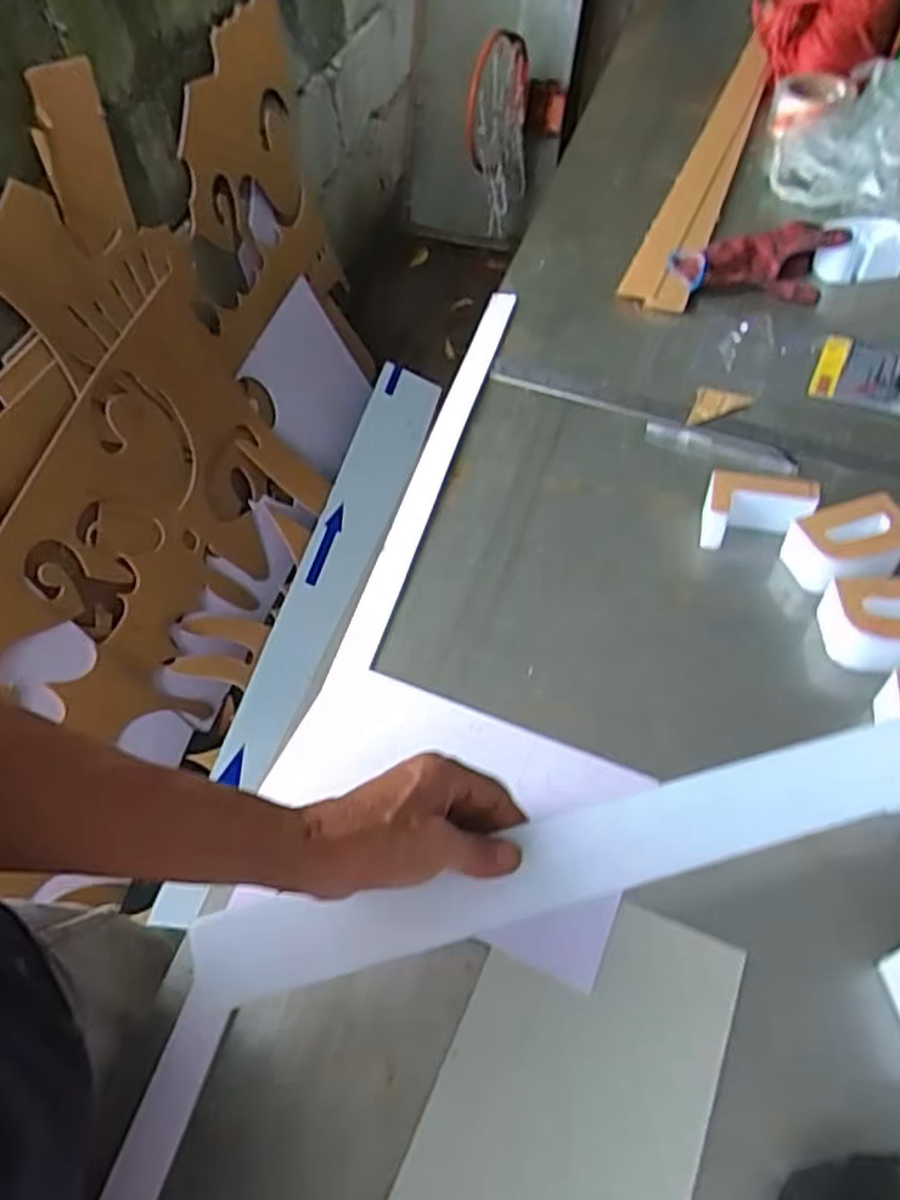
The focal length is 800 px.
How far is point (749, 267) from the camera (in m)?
0.848
